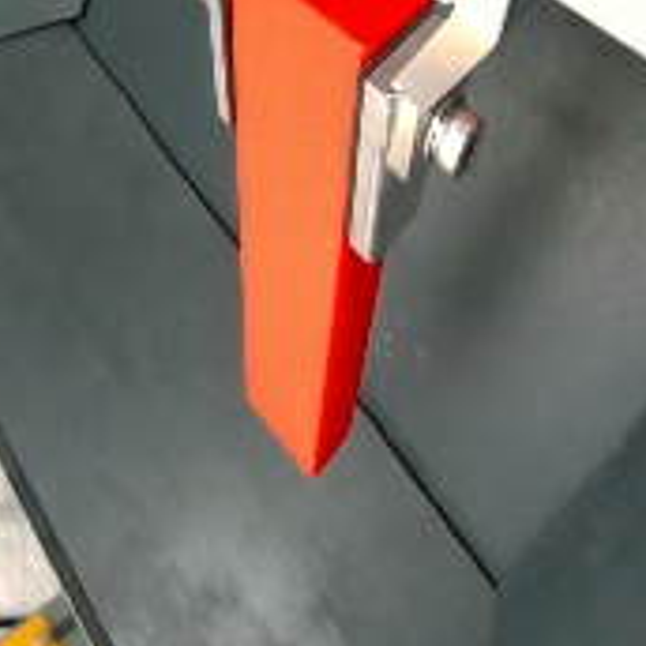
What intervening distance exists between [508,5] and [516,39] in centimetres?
26.9

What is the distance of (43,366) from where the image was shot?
43.2 cm

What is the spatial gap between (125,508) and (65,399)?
79 mm

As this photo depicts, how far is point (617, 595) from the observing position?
313mm

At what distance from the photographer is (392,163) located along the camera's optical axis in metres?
0.114

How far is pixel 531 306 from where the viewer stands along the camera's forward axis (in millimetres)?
358

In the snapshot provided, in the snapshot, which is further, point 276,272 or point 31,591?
point 31,591

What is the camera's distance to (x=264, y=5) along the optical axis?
121 millimetres

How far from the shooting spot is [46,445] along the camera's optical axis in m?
0.415

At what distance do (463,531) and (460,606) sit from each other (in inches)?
1.43

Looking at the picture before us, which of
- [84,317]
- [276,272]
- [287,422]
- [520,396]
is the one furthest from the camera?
[84,317]

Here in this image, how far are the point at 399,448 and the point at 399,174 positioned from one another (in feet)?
1.052

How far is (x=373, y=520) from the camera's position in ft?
1.308

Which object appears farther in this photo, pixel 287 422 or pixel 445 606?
pixel 445 606

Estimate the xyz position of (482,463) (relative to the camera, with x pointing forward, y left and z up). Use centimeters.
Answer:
(39.0, -10.2, -6.7)

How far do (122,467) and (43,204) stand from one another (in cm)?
18.7

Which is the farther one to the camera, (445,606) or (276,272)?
(445,606)

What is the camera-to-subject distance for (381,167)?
0.381 ft

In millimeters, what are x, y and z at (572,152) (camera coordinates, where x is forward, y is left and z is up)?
(333, -140, 73)

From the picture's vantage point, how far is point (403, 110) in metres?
0.104

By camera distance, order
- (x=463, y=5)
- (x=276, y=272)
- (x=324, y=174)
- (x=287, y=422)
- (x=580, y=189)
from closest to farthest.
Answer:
(x=463, y=5) → (x=324, y=174) → (x=276, y=272) → (x=287, y=422) → (x=580, y=189)

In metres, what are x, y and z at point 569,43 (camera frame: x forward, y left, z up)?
(0.325, -0.136, 0.117)

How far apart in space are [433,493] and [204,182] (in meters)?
0.254
